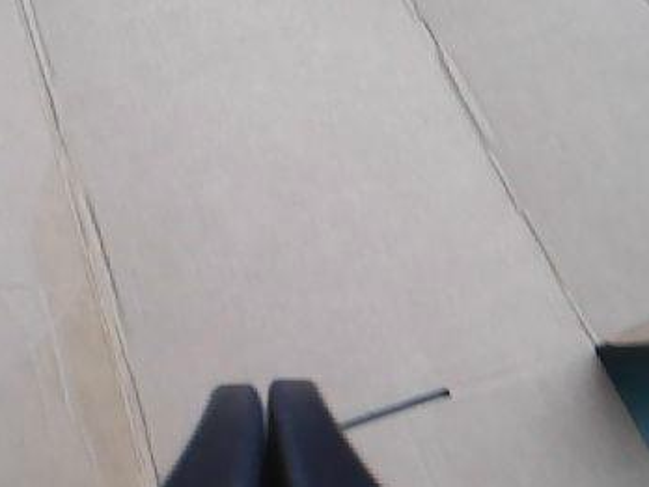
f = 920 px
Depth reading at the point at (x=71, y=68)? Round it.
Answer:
40 cm
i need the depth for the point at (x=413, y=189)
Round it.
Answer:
39 cm
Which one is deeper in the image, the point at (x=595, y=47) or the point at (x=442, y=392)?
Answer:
the point at (x=595, y=47)
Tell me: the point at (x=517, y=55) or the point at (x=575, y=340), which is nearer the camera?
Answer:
the point at (x=575, y=340)
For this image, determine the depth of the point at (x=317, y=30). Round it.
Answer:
42 cm
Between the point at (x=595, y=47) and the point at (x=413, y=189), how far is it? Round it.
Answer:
11 cm
